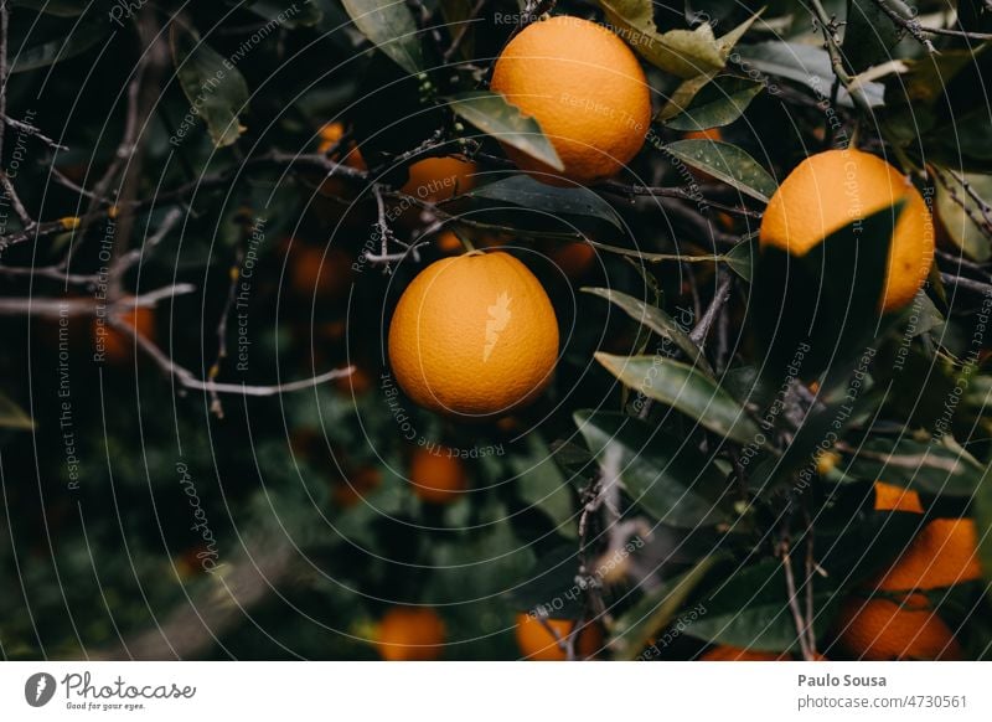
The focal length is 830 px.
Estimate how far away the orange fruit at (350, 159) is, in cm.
54.0
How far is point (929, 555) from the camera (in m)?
0.431
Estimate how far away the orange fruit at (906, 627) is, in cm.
43.9
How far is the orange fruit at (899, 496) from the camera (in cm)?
45.5
